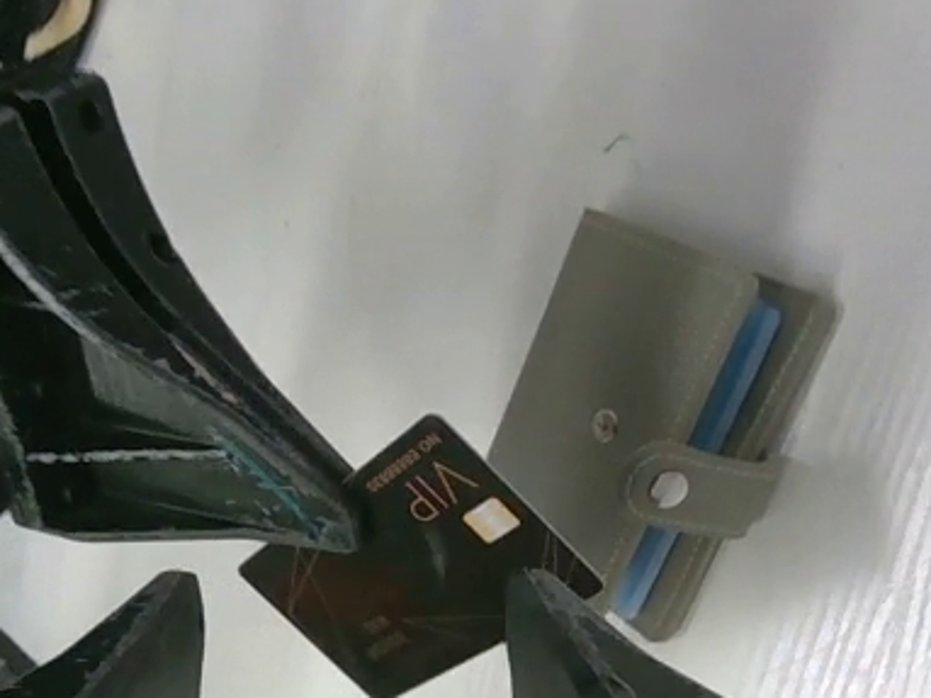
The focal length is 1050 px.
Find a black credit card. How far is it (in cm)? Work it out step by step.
Location: (392, 606)
Endpoints: (345, 485), (480, 651)
Apparent span = √((480 − 345)² + (651 − 485)²) = 214 px
True span ≈ 5.1 cm
Depth = focal length × true span ÷ apparent span = 1050 × 5.1 ÷ 214 = 25.0 cm
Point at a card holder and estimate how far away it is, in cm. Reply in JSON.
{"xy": [650, 307], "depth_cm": 28.3}
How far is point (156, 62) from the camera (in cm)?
54.4
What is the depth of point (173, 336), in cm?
23.4
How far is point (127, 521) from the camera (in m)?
0.256
